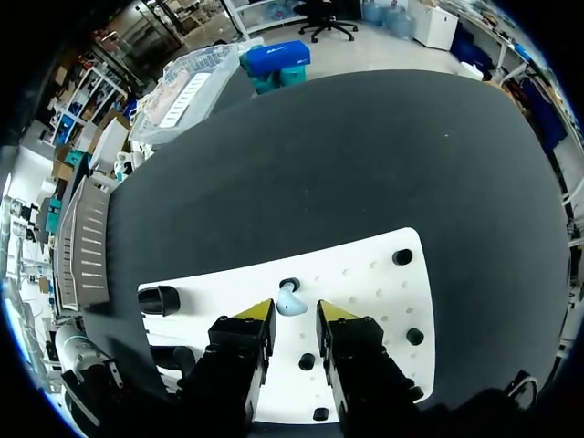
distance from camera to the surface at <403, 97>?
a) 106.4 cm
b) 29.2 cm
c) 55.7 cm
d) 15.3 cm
d) 15.3 cm
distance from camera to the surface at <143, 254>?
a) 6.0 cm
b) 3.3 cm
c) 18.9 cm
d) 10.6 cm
c) 18.9 cm
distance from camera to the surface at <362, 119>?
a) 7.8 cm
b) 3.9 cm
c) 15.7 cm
c) 15.7 cm
